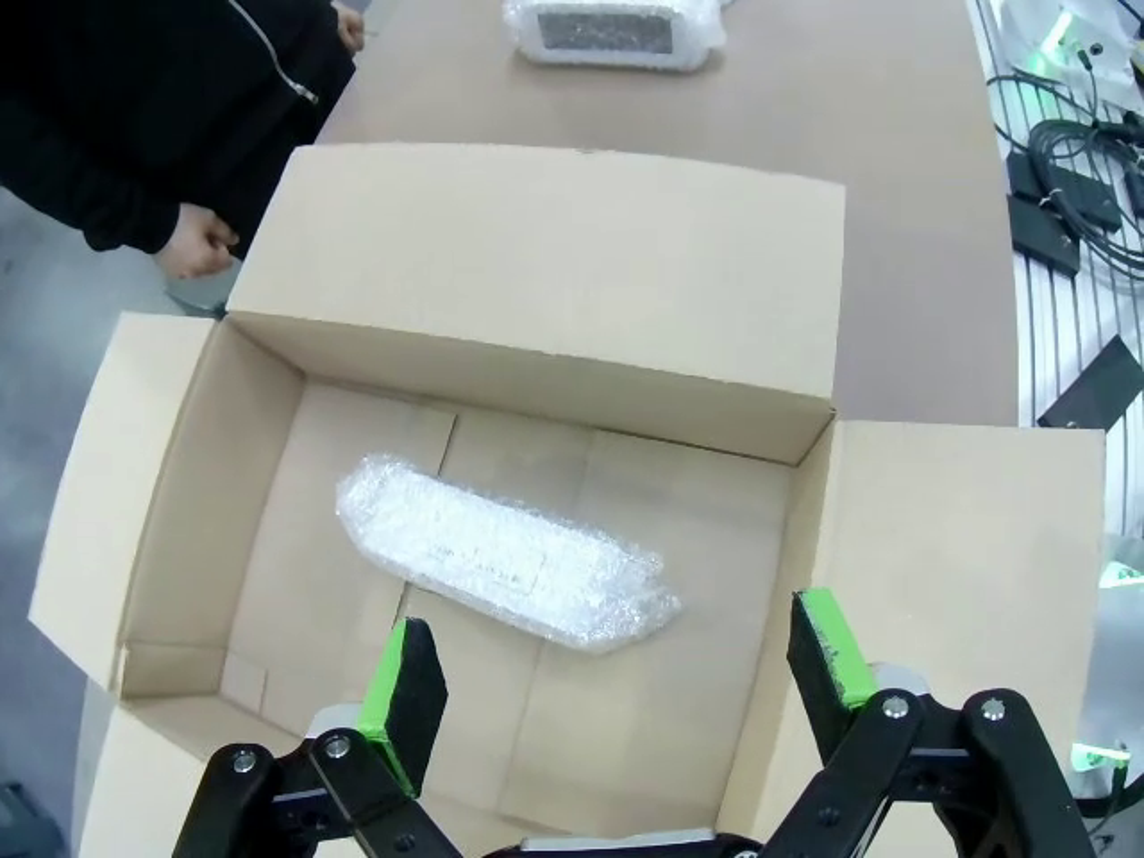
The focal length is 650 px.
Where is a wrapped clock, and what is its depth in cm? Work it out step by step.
Location: (510, 556)
Endpoints: (484, 612), (523, 508)
Apparent size = √((523 − 484)² + (612 − 508)²) = 111 px
Actual size ≈ 5.4 cm
Distance from the camera = focal length × actual size ÷ apparent size = 650 × 5.4 ÷ 111 = 31.6 cm
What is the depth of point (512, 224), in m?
0.326
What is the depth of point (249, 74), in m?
0.547
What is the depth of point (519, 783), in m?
0.344
